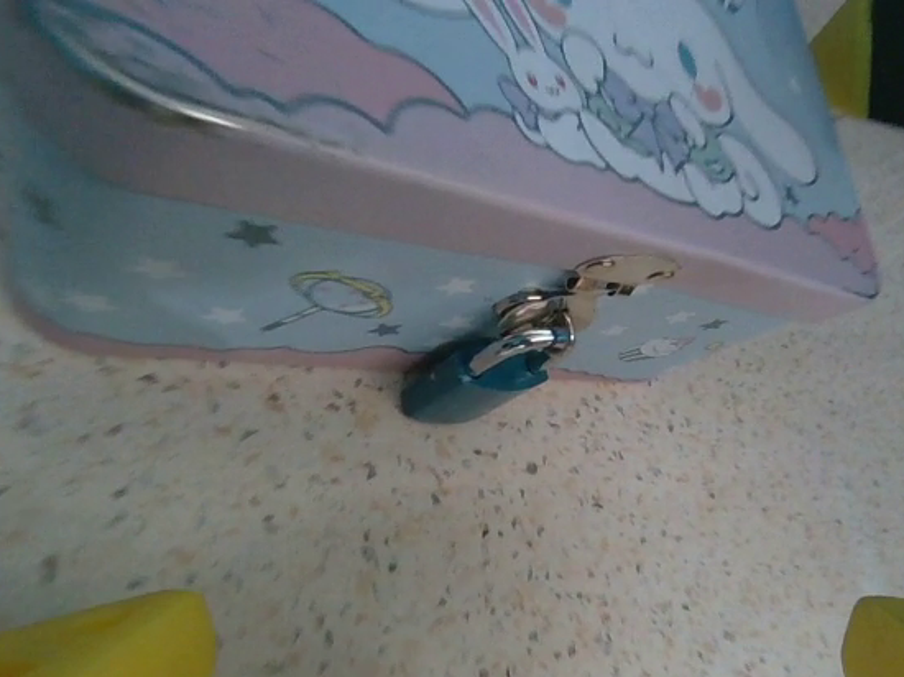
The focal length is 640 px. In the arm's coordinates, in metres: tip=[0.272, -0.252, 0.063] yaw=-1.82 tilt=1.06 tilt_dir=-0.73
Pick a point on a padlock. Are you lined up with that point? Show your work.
Padlock: at (474, 377)
Spot straight below the gripper: (368, 638)
Error right in the image ≈ 0.005 m
Error up in the image ≈ 0.050 m
Image right, in the arm's axes = (cos(yaw), sin(yaw)) = (cos(-1.82), sin(-1.82)) = (-0.247, -0.969)
Image up, in the arm's axes = (-sin(yaw), cos(yaw)) = (0.969, -0.247)
Move = error right × image right + error up × image up = 0.005 × (-0.247, -0.969) + 0.050 × (0.969, -0.247) = (0.047, -0.017) m
New position = tip + move = (0.272, -0.252) + (0.047, -0.017) = (0.319, -0.269) m
Length of the move = √(0.047² + (-0.017)²) = 0.050 m
Lined up (within 0.02 m)? 0.050 ≥ 0.02, so no
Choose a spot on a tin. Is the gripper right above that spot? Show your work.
Tin: at (189, 247)
Spot straight below the gripper: (368, 638)
Error right in the image ≈ -0.054 m
Error up in the image ≈ 0.044 m
Image right, in the arm's axes = (cos(yaw), sin(yaw)) = (cos(-1.82), sin(-1.82)) = (-0.247, -0.969)
Image up, in the arm's axes = (-sin(yaw), cos(yaw)) = (0.969, -0.247)
Move = error right × image right + error up × image up = -0.054 × (-0.247, -0.969) + 0.044 × (0.969, -0.247) = (0.056, 0.041) m
New position = tip + move = (0.272, -0.252) + (0.056, 0.041) = (0.328, -0.211) m
Length of the move = √(0.056² + 0.041²) = 0.069 m
Lined up (within 0.02 m)? 0.069 ≥ 0.02, so no
